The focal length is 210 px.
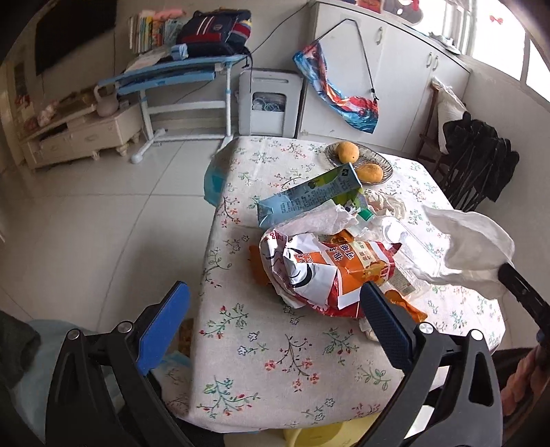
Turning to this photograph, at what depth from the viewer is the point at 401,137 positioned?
1227 millimetres

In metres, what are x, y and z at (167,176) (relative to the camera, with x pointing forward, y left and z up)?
(1.028, 0.573, 0.255)

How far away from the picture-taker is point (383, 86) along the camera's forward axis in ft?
3.187

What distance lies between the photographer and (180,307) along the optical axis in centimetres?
9.9

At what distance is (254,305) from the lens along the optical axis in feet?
0.688

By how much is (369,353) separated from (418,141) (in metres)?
1.615

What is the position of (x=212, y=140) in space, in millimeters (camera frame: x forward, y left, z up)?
(1302, 409, 550)

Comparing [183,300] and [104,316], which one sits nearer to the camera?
[183,300]

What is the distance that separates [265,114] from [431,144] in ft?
3.643

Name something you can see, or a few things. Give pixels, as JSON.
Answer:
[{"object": "white plastic bag", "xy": [471, 248]}, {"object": "cream cabinet", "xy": [79, 136]}, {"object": "schoolbag", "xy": [215, 33]}]

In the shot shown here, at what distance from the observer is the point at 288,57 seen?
3.431ft

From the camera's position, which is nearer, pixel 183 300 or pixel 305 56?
pixel 183 300

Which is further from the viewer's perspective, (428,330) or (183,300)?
(183,300)

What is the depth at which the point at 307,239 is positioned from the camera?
0.741 ft

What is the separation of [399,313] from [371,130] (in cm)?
136.3

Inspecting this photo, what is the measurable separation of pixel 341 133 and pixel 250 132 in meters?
0.591

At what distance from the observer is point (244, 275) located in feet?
0.759

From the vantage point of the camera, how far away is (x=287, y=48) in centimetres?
99.8
